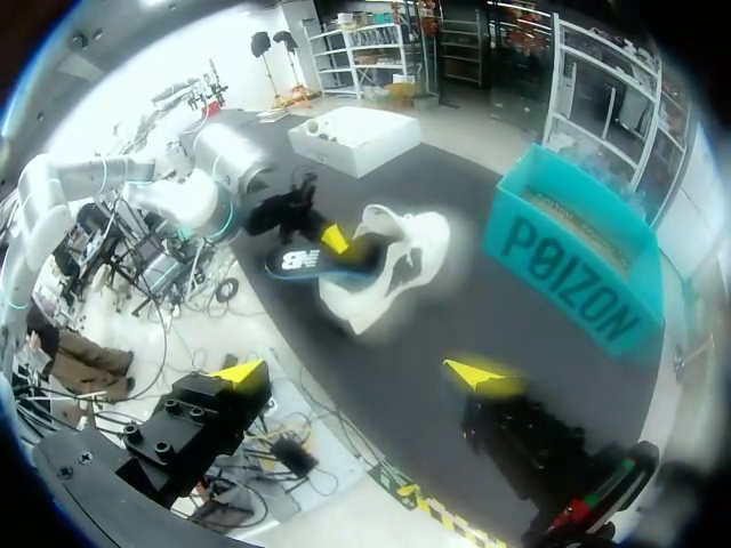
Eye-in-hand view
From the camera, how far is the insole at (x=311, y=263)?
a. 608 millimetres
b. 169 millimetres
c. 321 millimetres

c

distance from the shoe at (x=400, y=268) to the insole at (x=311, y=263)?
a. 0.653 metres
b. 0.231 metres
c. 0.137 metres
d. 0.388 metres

c

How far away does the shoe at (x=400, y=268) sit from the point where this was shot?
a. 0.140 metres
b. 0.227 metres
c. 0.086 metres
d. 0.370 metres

d

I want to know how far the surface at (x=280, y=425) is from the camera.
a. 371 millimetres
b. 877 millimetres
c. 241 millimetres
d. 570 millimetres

b

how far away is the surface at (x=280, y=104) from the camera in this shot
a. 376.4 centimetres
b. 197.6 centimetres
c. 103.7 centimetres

a

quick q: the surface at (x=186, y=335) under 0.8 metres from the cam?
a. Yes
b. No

b

